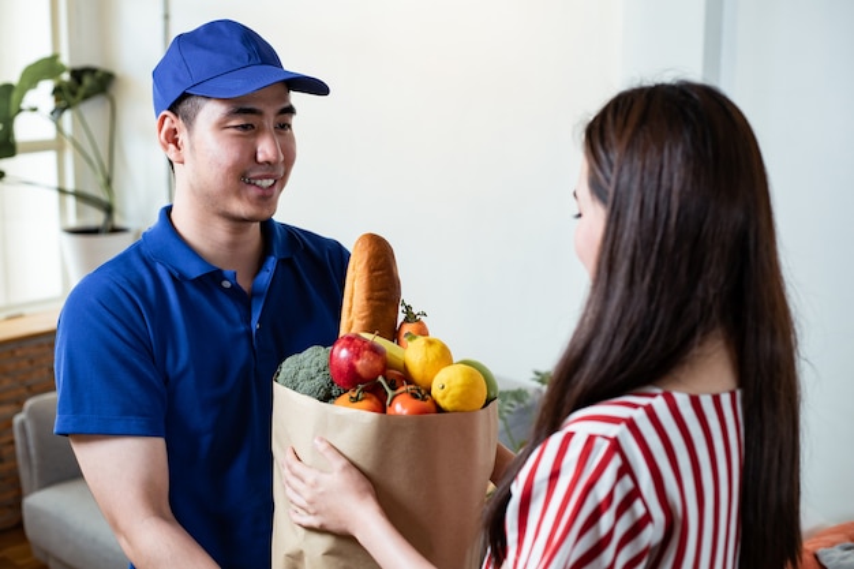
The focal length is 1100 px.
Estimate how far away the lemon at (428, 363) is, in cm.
139.6
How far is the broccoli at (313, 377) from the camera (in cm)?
140.3
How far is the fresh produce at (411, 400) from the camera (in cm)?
133.7
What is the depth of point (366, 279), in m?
1.542
